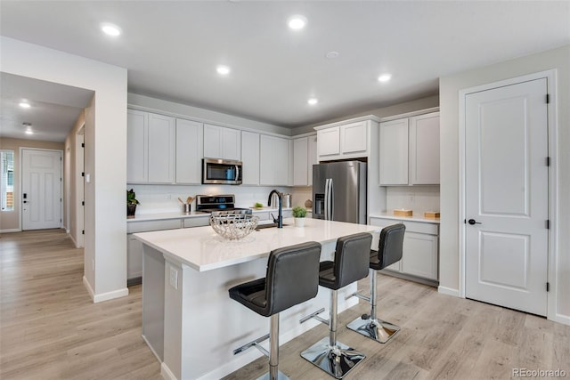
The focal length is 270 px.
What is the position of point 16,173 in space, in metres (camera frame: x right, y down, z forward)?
(-7.22, -0.46, 7.16)

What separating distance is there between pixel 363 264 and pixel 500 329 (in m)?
1.65

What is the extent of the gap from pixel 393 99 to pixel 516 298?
2979 millimetres

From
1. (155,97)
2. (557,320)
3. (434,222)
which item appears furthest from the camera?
(155,97)

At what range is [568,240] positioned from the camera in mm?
2537

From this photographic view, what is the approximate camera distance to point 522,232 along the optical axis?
278 centimetres

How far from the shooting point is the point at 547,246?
264cm

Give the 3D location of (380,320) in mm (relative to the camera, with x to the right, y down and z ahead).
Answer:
(916, 1252, 2545)

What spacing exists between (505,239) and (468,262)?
0.46 metres

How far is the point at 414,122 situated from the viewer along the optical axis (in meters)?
3.94

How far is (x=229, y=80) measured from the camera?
11.3 feet

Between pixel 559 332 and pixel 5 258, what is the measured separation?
25.0ft

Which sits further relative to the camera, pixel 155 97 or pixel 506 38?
pixel 155 97

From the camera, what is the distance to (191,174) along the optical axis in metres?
4.30

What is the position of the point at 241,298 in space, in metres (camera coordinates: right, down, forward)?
(-0.26, 0.66, 1.61)

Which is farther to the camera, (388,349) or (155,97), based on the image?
(155,97)

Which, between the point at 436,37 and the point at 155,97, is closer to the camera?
the point at 436,37

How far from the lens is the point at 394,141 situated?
4.18 metres

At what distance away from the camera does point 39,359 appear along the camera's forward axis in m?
1.99

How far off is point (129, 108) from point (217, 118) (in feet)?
5.27

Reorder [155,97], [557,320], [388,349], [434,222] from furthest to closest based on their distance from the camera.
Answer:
[155,97] > [434,222] > [557,320] > [388,349]

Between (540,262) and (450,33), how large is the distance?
242 centimetres

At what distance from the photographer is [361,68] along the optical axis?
307 cm
